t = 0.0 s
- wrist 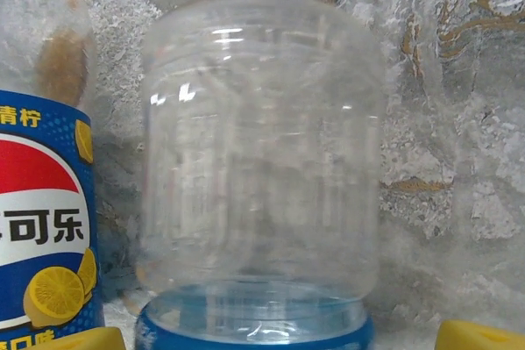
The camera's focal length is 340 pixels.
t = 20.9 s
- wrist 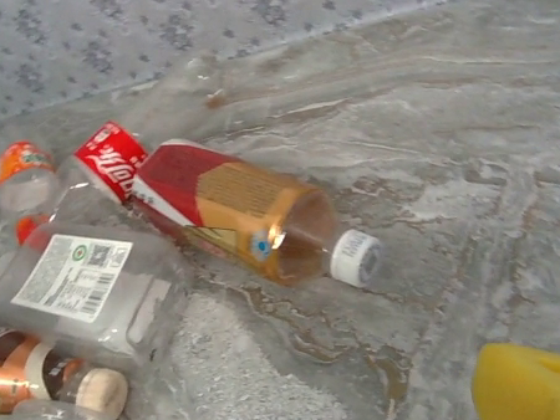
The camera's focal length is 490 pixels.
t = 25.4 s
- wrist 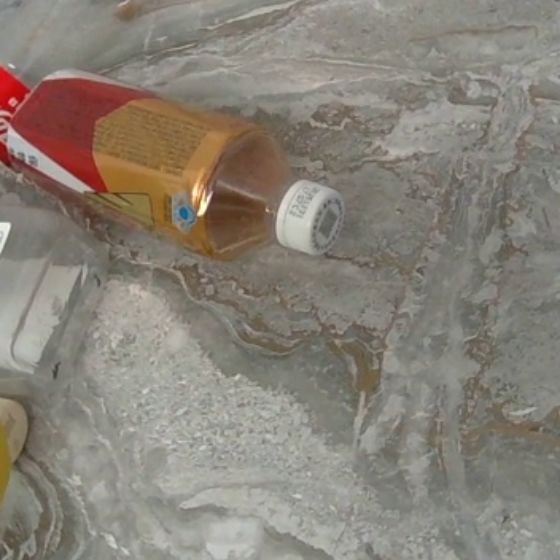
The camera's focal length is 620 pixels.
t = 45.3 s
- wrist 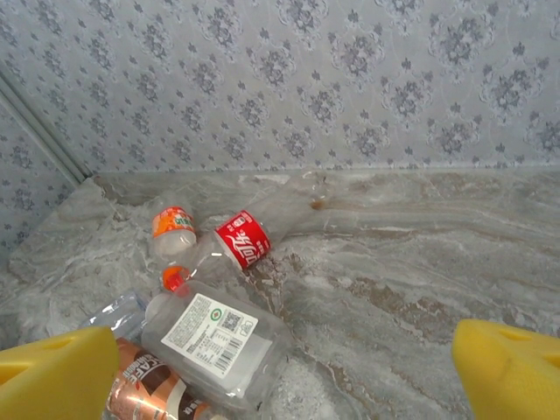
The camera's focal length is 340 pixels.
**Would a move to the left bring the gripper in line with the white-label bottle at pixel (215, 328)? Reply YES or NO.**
YES

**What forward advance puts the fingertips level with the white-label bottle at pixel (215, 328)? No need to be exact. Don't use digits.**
seven inches

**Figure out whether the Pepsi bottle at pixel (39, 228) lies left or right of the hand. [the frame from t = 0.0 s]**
left

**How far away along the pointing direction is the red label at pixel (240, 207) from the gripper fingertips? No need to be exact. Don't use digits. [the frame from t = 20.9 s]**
eight inches

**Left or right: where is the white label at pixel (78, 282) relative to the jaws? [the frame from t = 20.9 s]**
left

